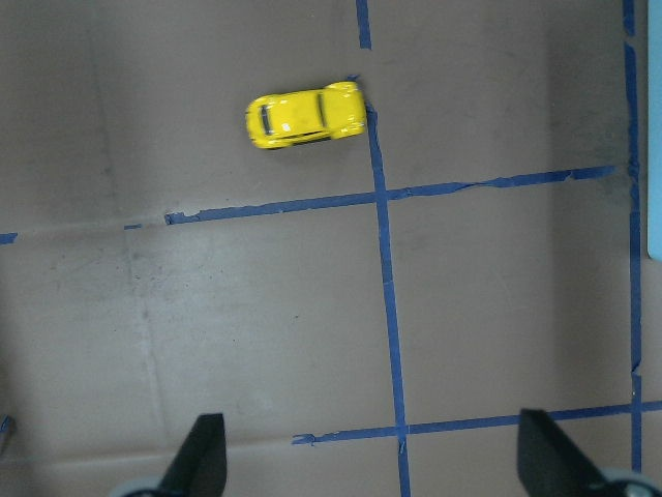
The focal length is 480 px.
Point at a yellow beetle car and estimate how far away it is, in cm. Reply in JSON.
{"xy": [297, 118], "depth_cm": 42.8}
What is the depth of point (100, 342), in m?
0.488
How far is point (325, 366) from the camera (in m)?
0.487
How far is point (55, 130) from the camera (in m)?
0.456
